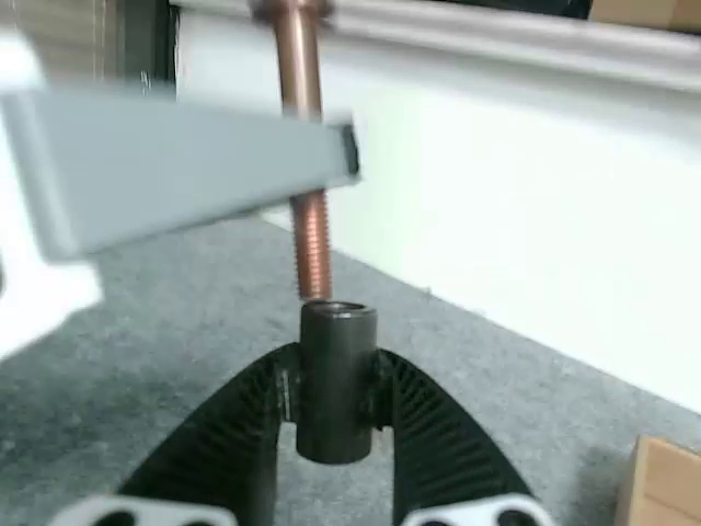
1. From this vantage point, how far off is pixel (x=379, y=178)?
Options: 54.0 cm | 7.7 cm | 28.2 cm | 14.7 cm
54.0 cm
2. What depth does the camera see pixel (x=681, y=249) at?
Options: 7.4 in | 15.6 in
15.6 in
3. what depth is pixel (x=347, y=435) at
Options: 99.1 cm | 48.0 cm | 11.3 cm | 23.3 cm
11.3 cm
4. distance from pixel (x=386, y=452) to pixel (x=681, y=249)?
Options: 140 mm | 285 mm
285 mm
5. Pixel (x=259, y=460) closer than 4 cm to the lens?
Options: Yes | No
No
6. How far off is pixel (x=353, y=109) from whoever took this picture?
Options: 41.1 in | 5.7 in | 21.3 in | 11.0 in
21.3 in
